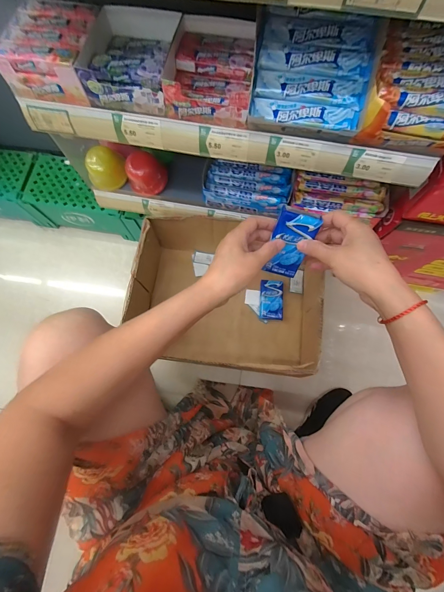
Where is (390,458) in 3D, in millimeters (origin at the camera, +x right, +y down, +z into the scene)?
(177, 170, 293)

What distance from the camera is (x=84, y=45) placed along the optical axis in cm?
36.3

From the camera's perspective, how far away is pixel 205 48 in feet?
1.226

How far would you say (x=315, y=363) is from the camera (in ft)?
1.560

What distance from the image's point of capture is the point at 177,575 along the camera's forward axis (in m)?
0.202

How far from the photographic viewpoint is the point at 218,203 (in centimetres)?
55.5

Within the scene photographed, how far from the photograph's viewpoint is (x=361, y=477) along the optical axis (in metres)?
0.310

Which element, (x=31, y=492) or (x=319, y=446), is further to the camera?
(x=319, y=446)

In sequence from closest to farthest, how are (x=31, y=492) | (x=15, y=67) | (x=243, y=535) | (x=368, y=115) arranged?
(x=31, y=492)
(x=243, y=535)
(x=368, y=115)
(x=15, y=67)

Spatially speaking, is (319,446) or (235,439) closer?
(319,446)

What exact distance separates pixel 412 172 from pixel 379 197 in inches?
5.51

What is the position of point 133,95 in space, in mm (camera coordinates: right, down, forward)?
(-117, -264, 367)

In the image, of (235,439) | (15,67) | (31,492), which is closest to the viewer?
(31,492)

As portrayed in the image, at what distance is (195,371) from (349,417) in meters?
0.414

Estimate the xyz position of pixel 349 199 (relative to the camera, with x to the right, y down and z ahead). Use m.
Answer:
(0.232, -0.175, 0.507)

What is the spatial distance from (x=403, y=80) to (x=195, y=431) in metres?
0.550

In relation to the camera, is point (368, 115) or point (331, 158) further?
point (331, 158)

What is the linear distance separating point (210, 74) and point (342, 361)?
66.1cm

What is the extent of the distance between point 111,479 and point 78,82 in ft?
1.665

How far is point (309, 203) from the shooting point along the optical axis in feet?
1.690

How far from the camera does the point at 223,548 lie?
9.51 inches

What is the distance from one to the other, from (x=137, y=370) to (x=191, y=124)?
0.332 metres

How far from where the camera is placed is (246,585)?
21.2 centimetres
